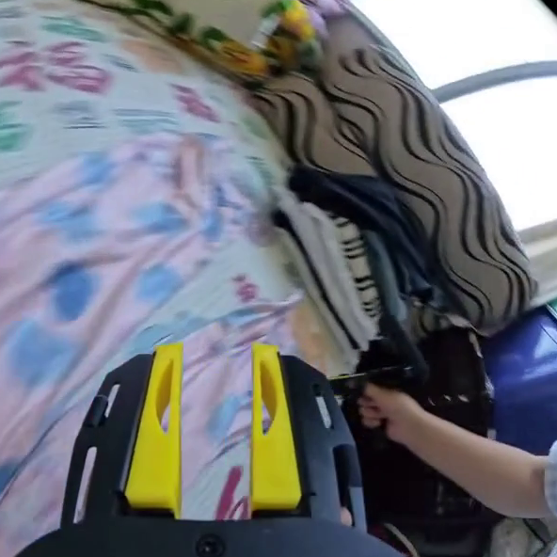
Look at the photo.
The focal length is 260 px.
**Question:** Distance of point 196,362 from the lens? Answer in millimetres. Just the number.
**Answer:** 280

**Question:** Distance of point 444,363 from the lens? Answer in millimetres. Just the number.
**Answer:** 703

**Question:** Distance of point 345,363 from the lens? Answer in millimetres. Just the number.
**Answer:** 620

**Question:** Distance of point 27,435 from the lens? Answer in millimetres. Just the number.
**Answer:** 115

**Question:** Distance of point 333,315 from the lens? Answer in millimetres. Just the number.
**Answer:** 586

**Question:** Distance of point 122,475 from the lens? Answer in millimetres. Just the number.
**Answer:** 47

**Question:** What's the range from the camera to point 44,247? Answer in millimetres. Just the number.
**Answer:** 184

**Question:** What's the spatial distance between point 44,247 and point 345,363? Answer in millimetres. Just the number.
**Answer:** 627

